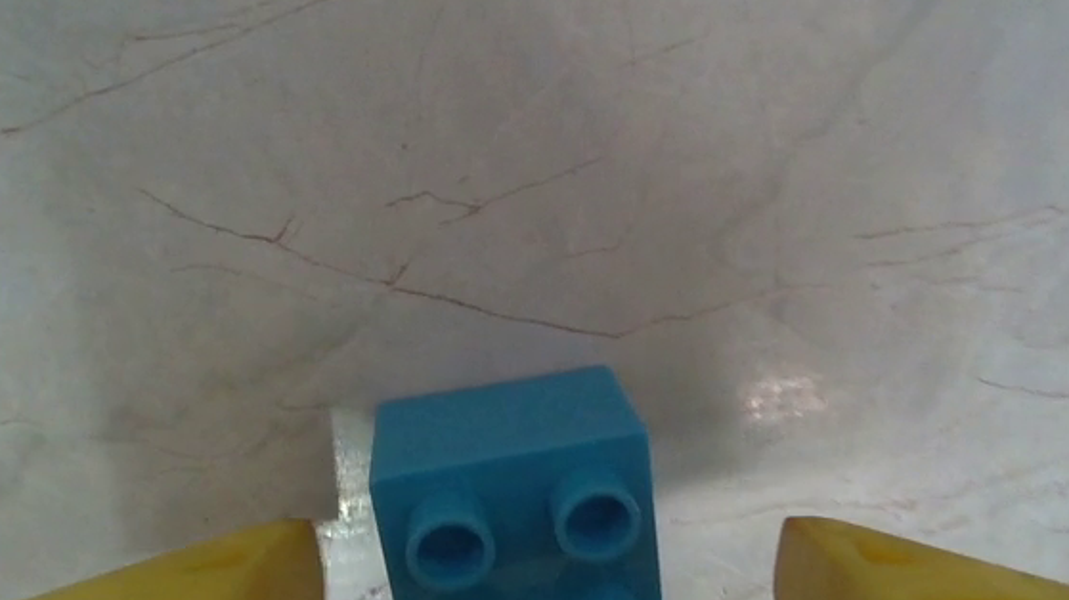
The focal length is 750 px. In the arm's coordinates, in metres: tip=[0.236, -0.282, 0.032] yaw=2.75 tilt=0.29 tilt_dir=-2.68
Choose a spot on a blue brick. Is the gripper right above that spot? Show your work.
Blue brick: pixel (515, 539)
Going straight down, the gripper lands at: (548, 559)
Error right in the picture ≈ -0.005 m
Error up in the picture ≈ 0.007 m
Picture right, in the arm's axes = (cos(yaw), sin(yaw)) = (cos(2.75), sin(2.75)) = (-0.924, 0.382)
Picture up, in the arm's axes = (-sin(yaw), cos(yaw)) = (-0.382, -0.924)
Move = error right × picture right + error up × picture up = -0.005 × (-0.924, 0.382) + 0.007 × (-0.382, -0.924) = (0.002, -0.008) m
Goal = tip + move = (0.236, -0.282) + (0.002, -0.008) = (0.238, -0.290) m
Length of the move = √(0.002² + (-0.008)²) = 0.008 m
Lined up (within 0.02 m)? 0.008 < 0.02, so yes
